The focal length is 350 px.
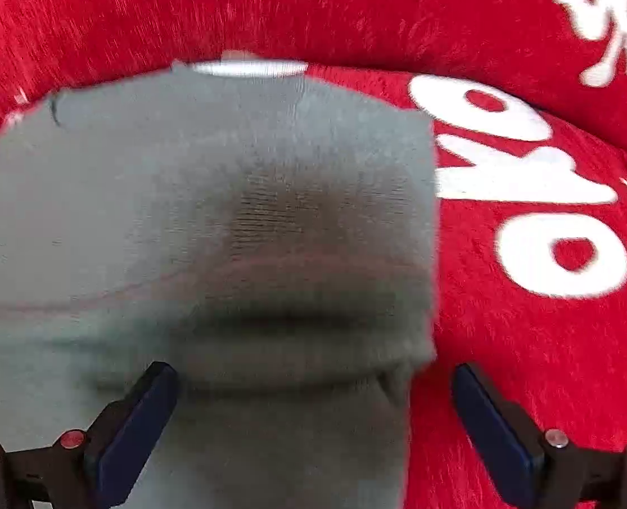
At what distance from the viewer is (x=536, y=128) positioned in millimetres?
211

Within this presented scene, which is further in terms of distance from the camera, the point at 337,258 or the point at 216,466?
the point at 337,258

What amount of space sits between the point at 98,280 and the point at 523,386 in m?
0.191

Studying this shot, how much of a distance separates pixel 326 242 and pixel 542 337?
0.355 feet

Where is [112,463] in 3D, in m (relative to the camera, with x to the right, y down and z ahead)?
(-0.049, 0.050, 0.062)

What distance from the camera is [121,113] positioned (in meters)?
0.195

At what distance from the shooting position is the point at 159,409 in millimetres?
94

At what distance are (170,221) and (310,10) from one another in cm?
16.2

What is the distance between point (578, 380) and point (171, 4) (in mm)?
325

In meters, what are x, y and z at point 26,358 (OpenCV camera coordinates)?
(-0.134, 0.047, 0.115)

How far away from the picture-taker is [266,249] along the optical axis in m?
0.142

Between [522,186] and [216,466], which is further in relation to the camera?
[522,186]

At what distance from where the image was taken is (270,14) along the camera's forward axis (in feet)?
0.628

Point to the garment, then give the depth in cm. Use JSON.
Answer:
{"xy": [154, 224], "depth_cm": 15.1}

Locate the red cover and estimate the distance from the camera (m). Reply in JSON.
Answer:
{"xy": [576, 364], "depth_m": 0.122}

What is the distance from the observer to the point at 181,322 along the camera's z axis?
0.408 ft

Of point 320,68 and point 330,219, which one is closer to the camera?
point 330,219

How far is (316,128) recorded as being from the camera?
181mm

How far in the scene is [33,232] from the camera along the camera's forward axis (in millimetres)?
147
